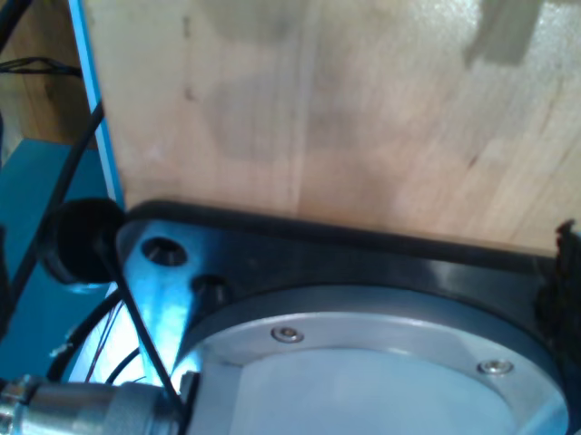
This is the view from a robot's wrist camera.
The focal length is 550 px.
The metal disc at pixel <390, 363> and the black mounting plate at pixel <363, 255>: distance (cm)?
3.1
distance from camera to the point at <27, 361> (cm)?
103.6
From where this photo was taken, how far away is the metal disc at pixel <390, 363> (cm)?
13.7
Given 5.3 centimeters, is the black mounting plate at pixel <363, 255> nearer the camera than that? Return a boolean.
false
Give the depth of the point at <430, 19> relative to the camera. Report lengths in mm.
88
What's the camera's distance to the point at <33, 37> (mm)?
975
